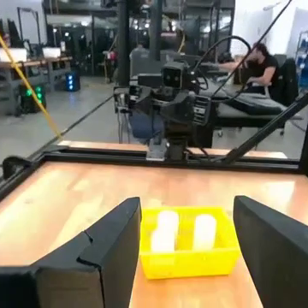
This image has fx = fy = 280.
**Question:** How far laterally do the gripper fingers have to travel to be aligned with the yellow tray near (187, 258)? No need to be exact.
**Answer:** 2cm right

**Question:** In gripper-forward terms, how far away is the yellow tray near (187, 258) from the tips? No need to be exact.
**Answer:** 20cm

